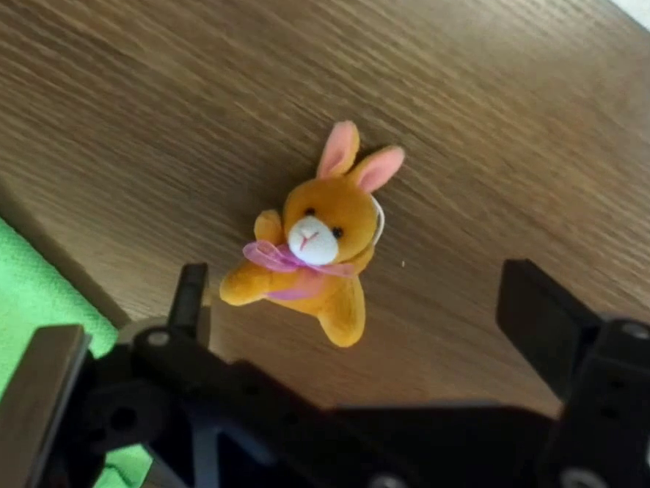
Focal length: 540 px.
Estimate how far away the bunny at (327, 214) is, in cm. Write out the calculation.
Physical size ≈ 7.4 cm
Endpoints: (291, 308), (358, 135)
Size in the image = √((358 - 291)² + (308 - 135)²) = 186 px
Depth = focal length × physical size / size in the image = 540 × 7.4 / 186 = 21.5 cm
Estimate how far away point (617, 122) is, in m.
0.224
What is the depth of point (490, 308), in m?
0.262
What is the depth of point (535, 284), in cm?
14.2
